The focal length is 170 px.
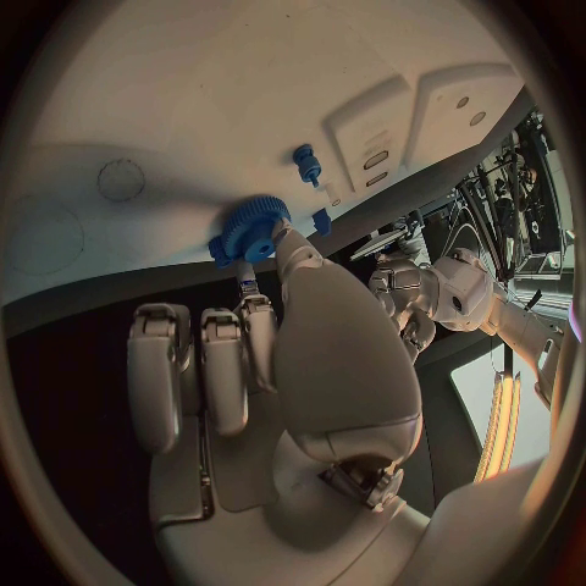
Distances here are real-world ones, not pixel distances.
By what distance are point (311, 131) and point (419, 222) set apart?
4.171 feet

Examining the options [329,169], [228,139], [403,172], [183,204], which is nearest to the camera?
[228,139]

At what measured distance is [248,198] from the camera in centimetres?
11.2

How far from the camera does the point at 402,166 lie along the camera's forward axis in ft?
0.429

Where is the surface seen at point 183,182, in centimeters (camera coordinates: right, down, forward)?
(-5.6, -4.7, 7.0)

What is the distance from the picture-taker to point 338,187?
15.1 cm

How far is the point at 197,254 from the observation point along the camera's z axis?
0.149m

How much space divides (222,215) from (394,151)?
0.148 metres

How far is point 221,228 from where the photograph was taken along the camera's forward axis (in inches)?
5.17

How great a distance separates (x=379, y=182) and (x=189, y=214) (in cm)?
18.2

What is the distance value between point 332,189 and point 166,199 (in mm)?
132

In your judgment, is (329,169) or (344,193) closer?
(329,169)

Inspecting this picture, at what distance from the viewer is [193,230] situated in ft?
0.367

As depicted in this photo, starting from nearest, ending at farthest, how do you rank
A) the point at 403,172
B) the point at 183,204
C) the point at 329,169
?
the point at 183,204 < the point at 329,169 < the point at 403,172

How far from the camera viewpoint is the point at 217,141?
0.195 feet

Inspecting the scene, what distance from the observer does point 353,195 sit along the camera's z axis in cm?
18.2

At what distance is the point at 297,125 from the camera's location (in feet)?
0.227

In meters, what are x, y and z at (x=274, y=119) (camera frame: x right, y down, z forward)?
(-0.007, -0.066, 0.061)

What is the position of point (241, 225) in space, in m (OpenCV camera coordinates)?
(-0.036, -0.040, 0.117)

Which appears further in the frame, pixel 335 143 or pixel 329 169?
pixel 329 169

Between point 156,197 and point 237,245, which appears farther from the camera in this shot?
point 237,245

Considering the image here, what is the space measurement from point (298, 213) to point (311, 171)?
85 mm

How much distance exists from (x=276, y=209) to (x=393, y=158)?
0.368 ft
